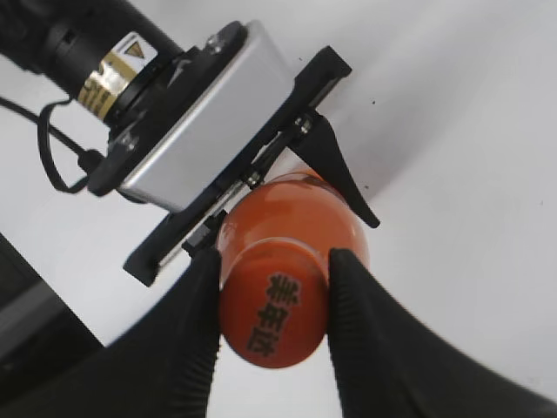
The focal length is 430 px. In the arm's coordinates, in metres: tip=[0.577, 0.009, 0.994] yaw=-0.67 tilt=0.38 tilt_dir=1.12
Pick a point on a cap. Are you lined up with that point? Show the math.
Cap: pixel (274, 304)
Spot straight below the gripper: (276, 282)
Offset right in the picture ≈ 0.001 m
Offset up in the picture ≈ 0.000 m
Picture right, in the arm's axes = (cos(yaw), sin(yaw)) = (cos(-0.67), sin(-0.67)) = (0.784, -0.621)
Picture up, in the arm's axes = (-sin(yaw), cos(yaw)) = (0.621, 0.784)
Move = offset right × picture right + offset up × picture up = 0.001 × (0.784, -0.621) + 0.000 × (0.621, 0.784) = (0.001, -0.001) m
New position = tip + move = (0.577, 0.009) + (0.001, -0.001) = (0.578, 0.008) m
Distance to move = √(0.001² + (-0.001)²) = 0.001 m
Lined up (within 0.02 m)? 0.001 < 0.02, so yes
